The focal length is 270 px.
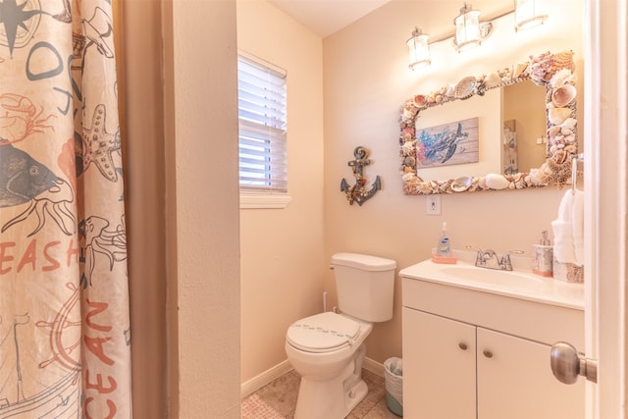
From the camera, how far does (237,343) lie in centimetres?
53

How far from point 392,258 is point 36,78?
1.73 meters

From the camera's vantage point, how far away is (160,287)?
0.46 metres

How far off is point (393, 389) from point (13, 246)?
1.71 m

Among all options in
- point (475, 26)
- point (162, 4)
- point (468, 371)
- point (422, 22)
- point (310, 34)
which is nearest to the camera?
point (162, 4)

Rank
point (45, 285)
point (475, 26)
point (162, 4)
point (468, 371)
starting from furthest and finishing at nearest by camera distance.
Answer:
point (475, 26), point (468, 371), point (162, 4), point (45, 285)

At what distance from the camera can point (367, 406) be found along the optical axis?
1575mm

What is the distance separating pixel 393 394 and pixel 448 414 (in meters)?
0.36

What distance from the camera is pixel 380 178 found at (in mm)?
1834

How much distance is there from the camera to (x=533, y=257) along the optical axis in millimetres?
1274

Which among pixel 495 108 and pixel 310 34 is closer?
pixel 495 108

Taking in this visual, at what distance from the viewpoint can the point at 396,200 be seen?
176cm

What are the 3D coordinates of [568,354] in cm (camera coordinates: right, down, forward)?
(43, 24, 46)

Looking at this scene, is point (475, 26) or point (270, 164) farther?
point (270, 164)

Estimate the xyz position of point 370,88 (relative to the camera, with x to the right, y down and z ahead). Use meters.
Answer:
(0.39, -0.83, 1.87)

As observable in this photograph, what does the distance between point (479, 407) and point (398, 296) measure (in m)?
0.68

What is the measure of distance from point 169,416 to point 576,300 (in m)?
1.23

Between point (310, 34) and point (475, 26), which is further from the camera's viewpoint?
point (310, 34)

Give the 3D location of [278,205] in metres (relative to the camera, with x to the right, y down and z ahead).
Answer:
(-0.24, -0.03, 1.82)

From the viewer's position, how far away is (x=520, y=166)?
1.32 meters

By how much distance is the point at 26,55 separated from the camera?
0.35m

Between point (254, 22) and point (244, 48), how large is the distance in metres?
0.20

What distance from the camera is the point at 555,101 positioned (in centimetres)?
121
